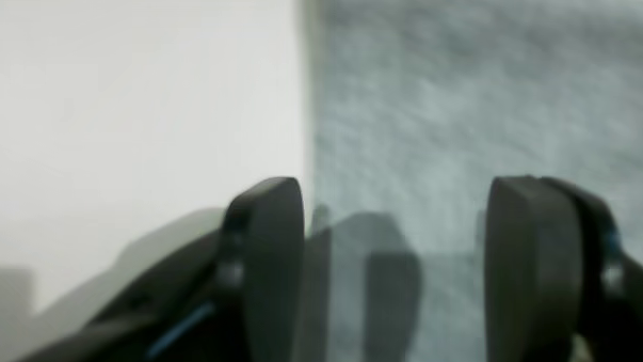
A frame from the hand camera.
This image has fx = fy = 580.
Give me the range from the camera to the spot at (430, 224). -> Approximately 17.1 cm.
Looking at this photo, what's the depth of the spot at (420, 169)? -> Approximately 17.3 cm.
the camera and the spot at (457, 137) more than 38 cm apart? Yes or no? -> No.
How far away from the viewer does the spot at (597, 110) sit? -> Approximately 17.9 cm.
